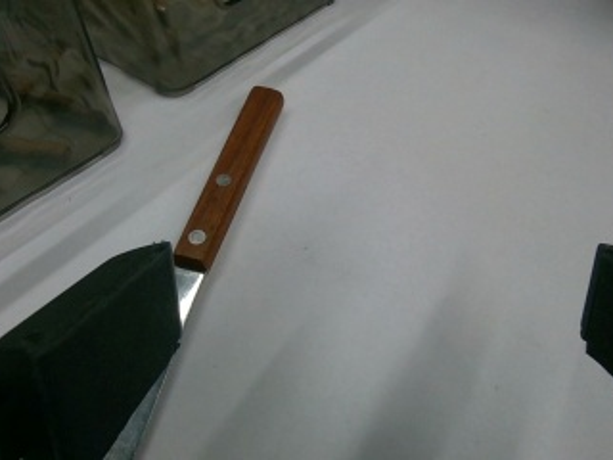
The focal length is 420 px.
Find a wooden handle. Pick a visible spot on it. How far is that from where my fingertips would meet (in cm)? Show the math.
Where the fingertips would meet: at (378, 257), depth ≈ 11.4 cm
Wooden handle: at (200, 240), depth ≈ 14.2 cm
Ahead = object depth − fingertip depth = 14.2 − 11.4 = 2.8 cm
Right of the fingertips ≈ -5.8 cm
Down from the fingertips ≈ -0.4 cm
Straight-line distance = √(ahead² + right² + down²) = √(2.8² + (-5.8)² + (-0.4)²) = 6.5 cm
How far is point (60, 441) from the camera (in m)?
0.055
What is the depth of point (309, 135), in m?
0.194
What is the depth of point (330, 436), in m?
0.119
